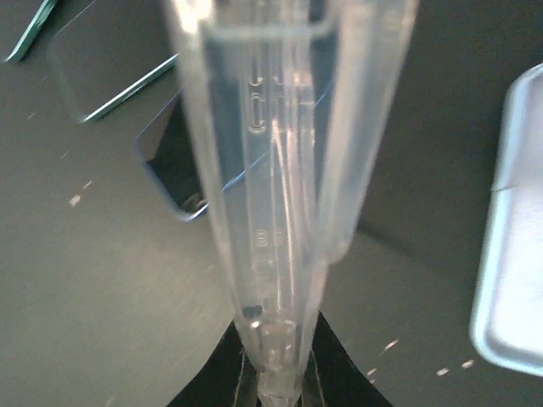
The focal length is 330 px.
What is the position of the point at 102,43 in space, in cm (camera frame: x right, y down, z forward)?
(-11.7, -11.4, 23.2)

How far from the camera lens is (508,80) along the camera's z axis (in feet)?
0.55

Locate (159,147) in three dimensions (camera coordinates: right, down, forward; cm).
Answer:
(-7.4, -3.9, 22.6)

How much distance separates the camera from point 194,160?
0.22 meters

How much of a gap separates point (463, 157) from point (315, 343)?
6.01 inches

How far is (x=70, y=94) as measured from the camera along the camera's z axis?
0.820ft

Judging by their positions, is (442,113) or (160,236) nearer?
(442,113)

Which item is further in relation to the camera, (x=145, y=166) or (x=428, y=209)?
(x=145, y=166)

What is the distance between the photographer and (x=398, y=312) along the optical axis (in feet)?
0.62

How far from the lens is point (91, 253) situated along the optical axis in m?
0.26

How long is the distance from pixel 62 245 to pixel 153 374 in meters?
0.12

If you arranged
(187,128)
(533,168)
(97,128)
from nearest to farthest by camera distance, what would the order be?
(533,168) → (187,128) → (97,128)

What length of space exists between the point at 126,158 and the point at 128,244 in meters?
0.06

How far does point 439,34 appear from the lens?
0.17 meters

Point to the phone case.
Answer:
(271,170)

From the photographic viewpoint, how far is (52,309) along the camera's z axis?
272mm

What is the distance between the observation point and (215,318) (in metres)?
0.23

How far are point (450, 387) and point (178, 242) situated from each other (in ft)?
0.61
